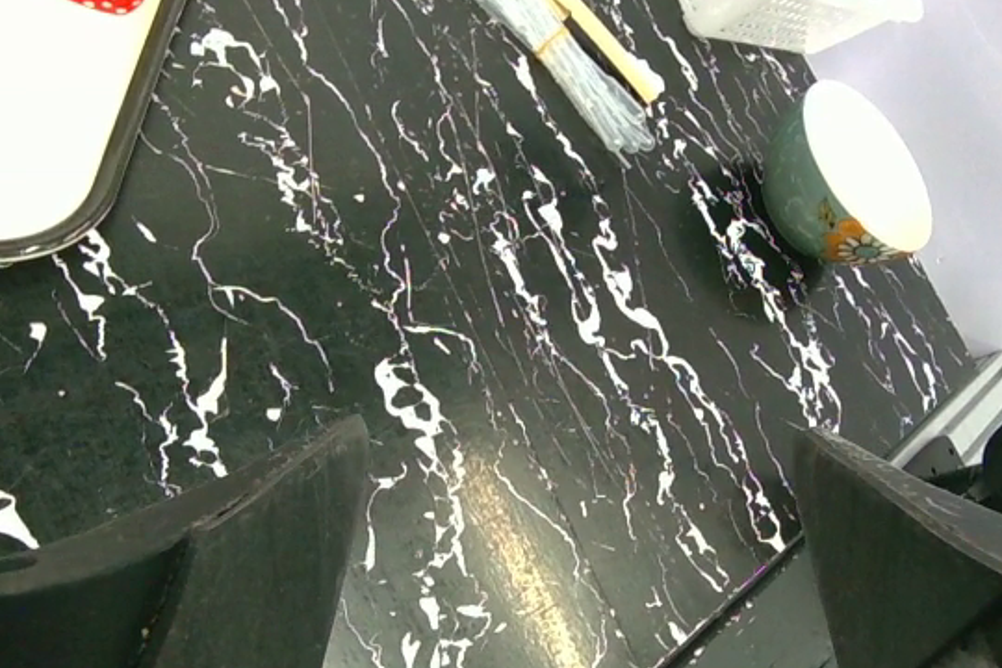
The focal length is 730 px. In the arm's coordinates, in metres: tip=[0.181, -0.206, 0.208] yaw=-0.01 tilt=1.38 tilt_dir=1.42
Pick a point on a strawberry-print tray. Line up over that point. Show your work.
Strawberry-print tray: pixel (80, 56)
Where the gripper would land: (310, 573)
Gap right in the image ≈ -0.139 m
Gap up in the image ≈ 0.204 m
Image right, in the arm's axes = (cos(yaw), sin(yaw)) = (cos(-0.01), sin(-0.01)) = (1.000, -0.010)
Image up, in the arm's axes = (-sin(yaw), cos(yaw)) = (0.010, 1.000)
Move = gap right · image right + gap up · image up = -0.139 · (1.000, -0.010) + 0.204 · (0.010, 1.000) = (-0.137, 0.205) m
Target = tip + move = (0.181, -0.206) + (-0.137, 0.205) = (0.044, -0.001) m
Distance to move = √((-0.137)² + 0.205²) = 0.247 m
Already lined up (within 0.02 m)? 0.247 ≥ 0.02, so no
